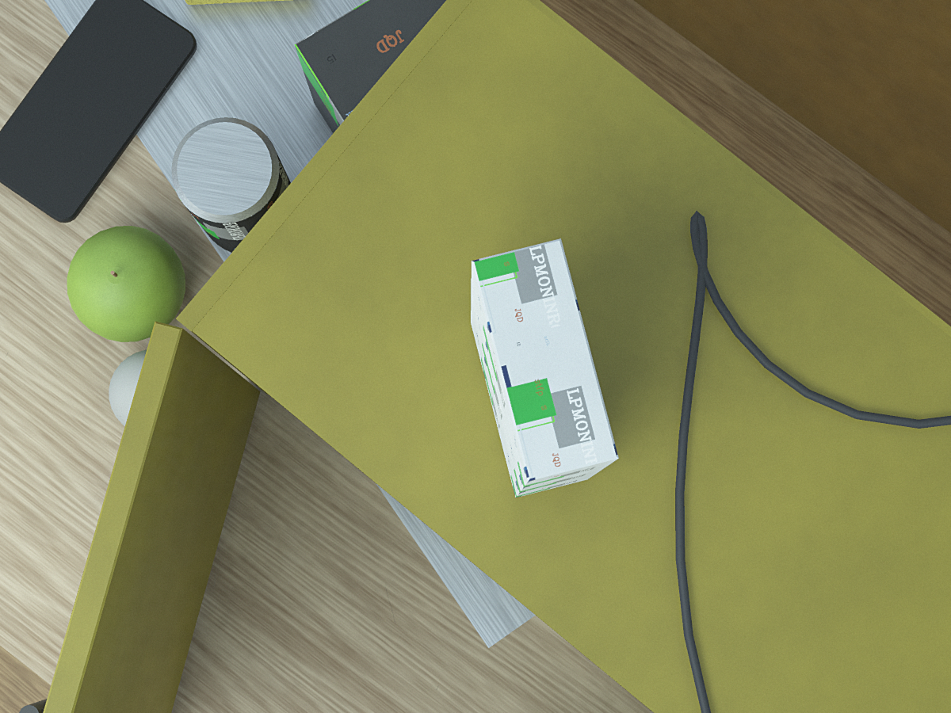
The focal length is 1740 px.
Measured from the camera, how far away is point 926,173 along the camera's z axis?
1.92m

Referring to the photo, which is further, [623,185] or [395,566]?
[395,566]

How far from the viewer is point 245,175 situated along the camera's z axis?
3.485 feet

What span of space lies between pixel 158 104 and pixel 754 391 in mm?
528

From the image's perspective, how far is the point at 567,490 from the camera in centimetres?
83.9

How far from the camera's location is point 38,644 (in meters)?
1.15

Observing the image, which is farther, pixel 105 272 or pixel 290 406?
pixel 105 272

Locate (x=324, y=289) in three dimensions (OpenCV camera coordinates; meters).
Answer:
(-0.074, -0.033, 0.850)

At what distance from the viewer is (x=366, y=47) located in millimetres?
1055

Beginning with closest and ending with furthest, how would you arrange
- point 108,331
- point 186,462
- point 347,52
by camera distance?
point 186,462
point 347,52
point 108,331

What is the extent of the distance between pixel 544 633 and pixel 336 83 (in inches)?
15.15

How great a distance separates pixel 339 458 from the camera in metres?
1.17

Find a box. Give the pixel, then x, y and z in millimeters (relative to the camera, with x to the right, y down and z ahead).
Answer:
(539, 368), at (24, 5, 667)

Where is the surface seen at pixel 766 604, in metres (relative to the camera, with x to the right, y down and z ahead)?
(0.139, 0.118, 0.833)

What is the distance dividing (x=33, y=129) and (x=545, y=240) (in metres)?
0.48

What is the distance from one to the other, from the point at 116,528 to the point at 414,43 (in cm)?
27.8

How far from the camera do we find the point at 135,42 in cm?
118.9

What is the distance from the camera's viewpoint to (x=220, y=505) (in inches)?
44.13
